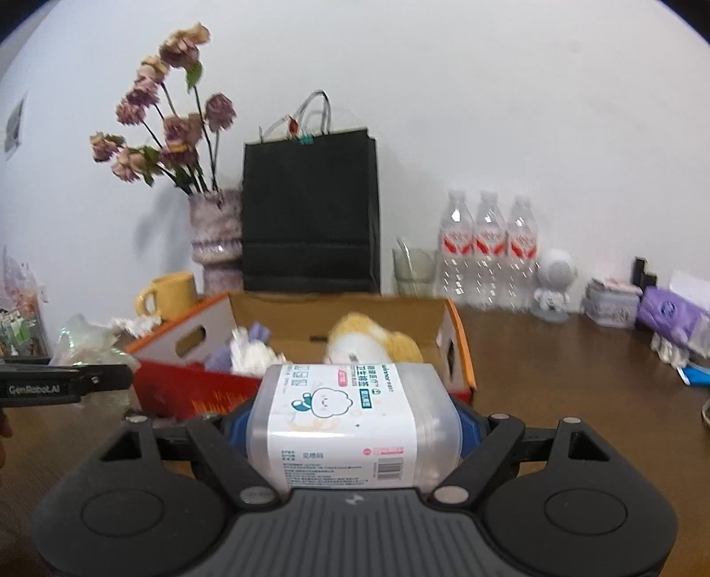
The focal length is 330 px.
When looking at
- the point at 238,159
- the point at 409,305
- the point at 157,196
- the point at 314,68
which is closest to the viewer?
the point at 409,305

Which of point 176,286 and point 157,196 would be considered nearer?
point 176,286

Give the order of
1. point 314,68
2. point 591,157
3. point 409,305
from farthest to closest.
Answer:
point 314,68, point 591,157, point 409,305

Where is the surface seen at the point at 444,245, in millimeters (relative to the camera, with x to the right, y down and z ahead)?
(159, -136, 575)

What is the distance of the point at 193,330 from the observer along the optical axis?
0.39m

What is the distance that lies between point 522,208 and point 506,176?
0.245 feet

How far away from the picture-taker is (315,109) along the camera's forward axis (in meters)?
0.58

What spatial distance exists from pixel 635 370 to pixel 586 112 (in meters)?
0.51

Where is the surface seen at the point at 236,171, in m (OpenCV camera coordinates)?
(-0.275, -0.341, 0.665)

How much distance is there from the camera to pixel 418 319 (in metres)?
0.44

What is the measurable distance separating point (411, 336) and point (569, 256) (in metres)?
0.36

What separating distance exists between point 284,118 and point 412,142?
0.28 metres

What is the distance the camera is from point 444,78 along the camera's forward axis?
0.50m

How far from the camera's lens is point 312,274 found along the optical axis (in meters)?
0.58

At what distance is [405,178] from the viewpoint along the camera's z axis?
59.7 centimetres

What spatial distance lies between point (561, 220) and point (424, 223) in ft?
0.94

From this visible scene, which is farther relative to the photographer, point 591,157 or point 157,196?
point 157,196

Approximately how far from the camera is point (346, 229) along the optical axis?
54.2 centimetres

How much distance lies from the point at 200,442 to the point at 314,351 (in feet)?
1.23

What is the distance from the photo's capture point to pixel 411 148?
22.53 inches

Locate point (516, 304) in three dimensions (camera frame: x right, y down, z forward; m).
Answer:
(0.314, -0.031, 0.596)

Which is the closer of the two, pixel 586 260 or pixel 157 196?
pixel 586 260

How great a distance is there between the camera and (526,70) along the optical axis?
0.45 metres
